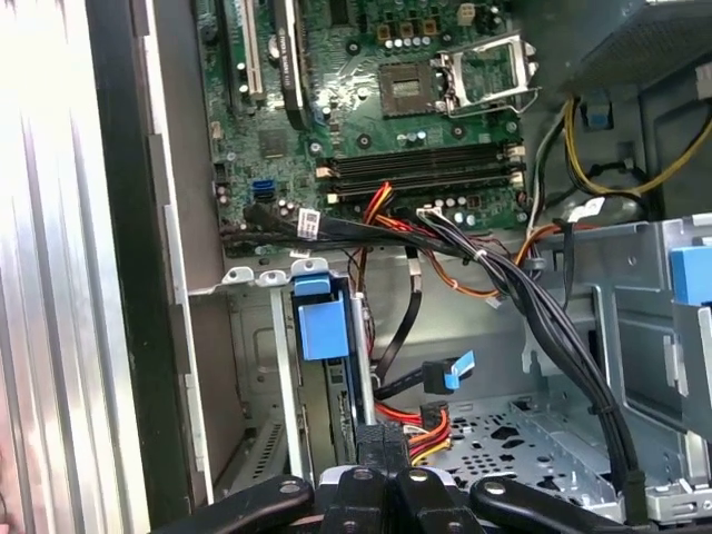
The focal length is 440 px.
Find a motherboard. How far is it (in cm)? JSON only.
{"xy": [337, 99], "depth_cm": 34.7}
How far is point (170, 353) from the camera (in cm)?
19.2
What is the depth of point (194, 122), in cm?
31.9
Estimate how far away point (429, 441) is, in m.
0.206
